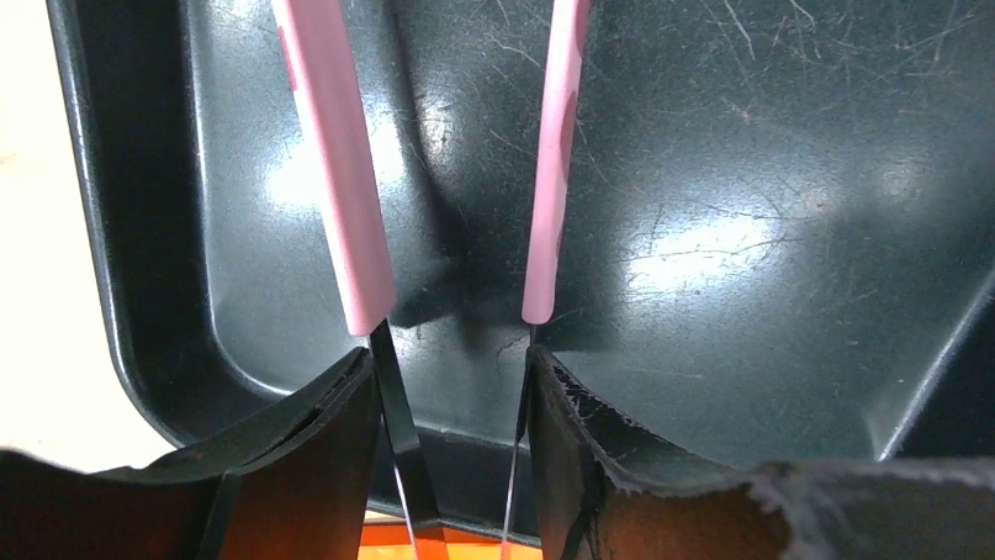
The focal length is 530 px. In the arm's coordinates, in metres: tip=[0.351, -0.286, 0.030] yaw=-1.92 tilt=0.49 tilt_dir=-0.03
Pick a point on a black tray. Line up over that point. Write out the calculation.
Black tray: pixel (774, 320)
Where the gripper would land: (460, 338)
Offset right in the image ≈ 0.087 m
Offset up in the image ≈ 0.013 m
Image right, in the arm's axes = (cos(yaw), sin(yaw)) = (cos(-1.92), sin(-1.92)) = (-0.342, -0.940)
Image up, in the arm's axes = (-sin(yaw), cos(yaw)) = (0.940, -0.342)
Move = offset right × image right + offset up × image up = 0.087 × (-0.342, -0.940) + 0.013 × (0.940, -0.342) = (-0.018, -0.086) m
New position = tip + move = (0.351, -0.286) + (-0.018, -0.086) = (0.333, -0.372) m
Distance to move = √((-0.018)² + (-0.086)²) = 0.088 m
Lined up to begin with (within 0.02 m)? 0.088 ≥ 0.02, so no
